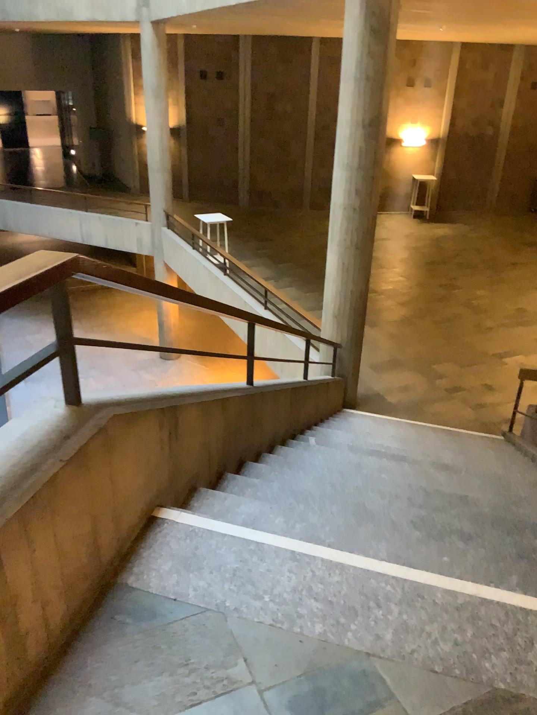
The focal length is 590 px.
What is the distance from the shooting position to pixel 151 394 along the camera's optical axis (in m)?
2.06

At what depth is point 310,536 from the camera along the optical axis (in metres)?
2.10

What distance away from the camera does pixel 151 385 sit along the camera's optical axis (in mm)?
2225

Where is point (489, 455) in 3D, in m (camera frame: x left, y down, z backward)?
(-1.65, 0.79, -4.41)

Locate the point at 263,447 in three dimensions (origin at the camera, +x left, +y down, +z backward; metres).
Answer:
(0.03, 0.57, -3.45)

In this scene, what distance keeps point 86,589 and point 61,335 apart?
2.36 ft

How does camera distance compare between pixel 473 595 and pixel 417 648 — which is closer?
pixel 417 648

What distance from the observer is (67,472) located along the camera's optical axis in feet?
4.90

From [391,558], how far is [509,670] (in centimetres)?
48

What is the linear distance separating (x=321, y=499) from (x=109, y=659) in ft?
4.20

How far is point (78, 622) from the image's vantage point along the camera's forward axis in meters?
1.62

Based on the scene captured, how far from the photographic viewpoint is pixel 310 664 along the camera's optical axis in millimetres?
1539

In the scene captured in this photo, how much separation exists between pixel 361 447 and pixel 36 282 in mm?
3131

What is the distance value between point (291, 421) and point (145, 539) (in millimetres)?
2191

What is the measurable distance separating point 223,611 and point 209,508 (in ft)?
2.23

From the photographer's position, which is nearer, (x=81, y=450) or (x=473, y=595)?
(x=81, y=450)

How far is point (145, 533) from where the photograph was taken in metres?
1.97

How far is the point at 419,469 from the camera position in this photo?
11.9ft

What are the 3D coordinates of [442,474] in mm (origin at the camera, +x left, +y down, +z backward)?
(-1035, 743, -3516)

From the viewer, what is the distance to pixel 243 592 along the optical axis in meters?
1.73
